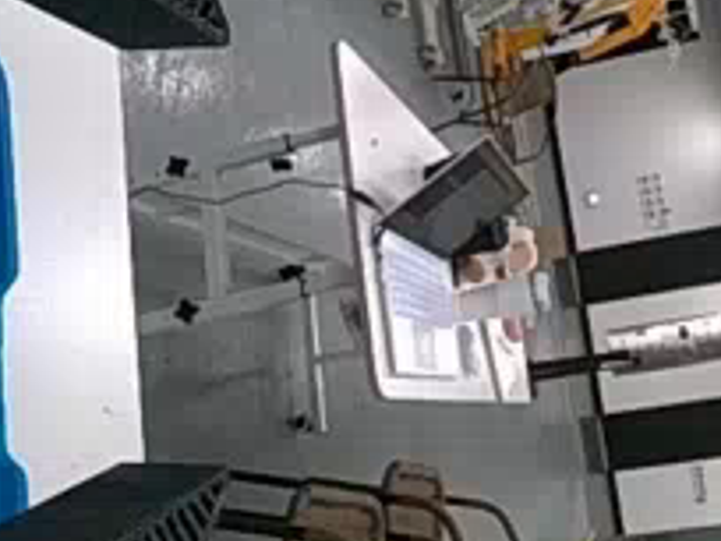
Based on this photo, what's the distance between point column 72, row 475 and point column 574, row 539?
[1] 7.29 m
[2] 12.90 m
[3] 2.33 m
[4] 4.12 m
1

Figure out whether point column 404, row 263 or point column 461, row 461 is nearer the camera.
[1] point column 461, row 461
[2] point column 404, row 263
2

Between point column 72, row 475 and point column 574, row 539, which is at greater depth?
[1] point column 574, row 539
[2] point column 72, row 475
1

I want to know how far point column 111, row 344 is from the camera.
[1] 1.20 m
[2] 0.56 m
2

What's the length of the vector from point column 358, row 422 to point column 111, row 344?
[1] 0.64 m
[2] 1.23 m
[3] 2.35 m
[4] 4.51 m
3

